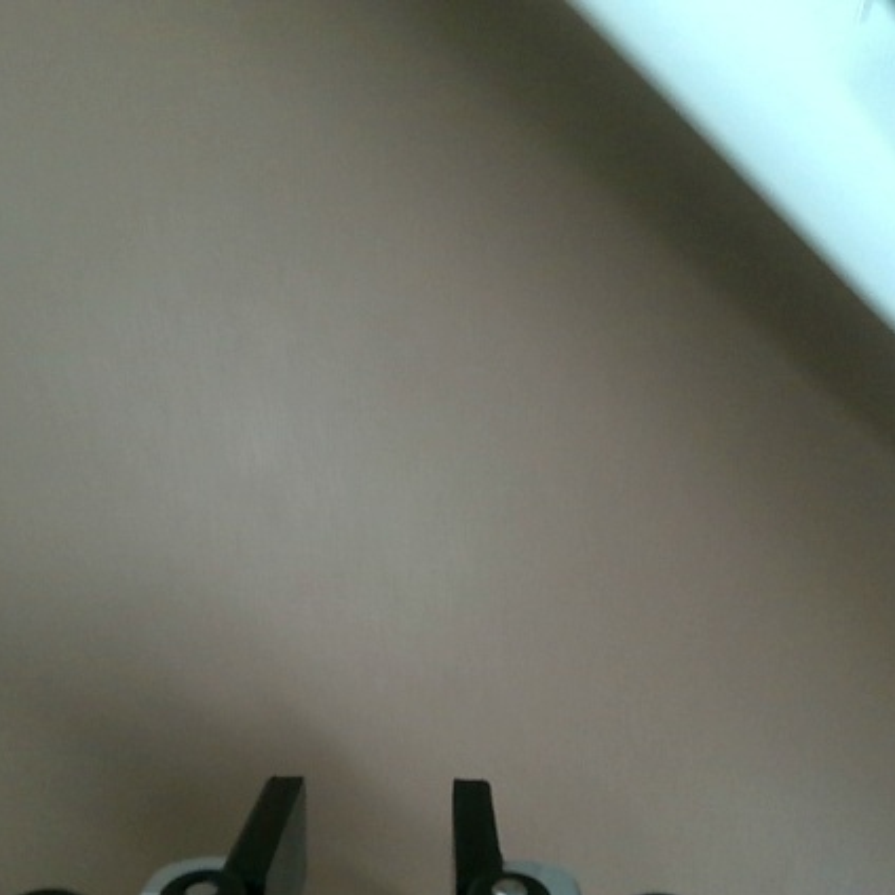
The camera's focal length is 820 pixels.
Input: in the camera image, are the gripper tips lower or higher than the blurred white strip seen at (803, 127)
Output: lower
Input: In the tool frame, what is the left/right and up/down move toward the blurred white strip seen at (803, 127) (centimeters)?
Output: right: 20 and up: 23
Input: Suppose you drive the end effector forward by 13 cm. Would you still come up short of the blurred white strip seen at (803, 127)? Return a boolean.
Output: true
